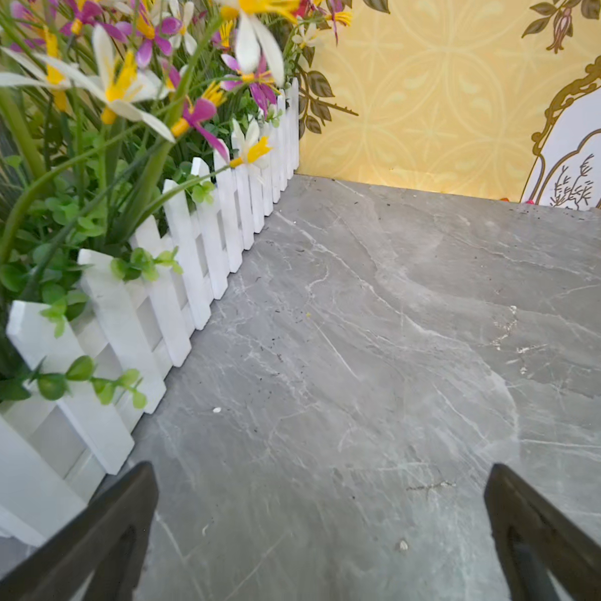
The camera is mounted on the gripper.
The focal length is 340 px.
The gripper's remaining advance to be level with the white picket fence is 2.3 cm.
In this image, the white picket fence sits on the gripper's left.
